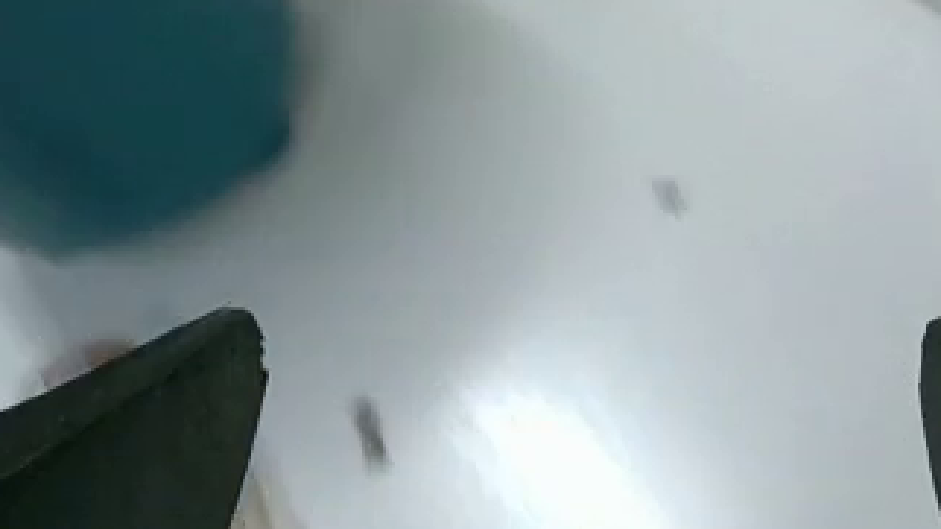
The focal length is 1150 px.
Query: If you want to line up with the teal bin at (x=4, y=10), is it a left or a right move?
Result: left
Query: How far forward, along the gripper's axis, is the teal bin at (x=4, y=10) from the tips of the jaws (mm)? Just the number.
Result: 218
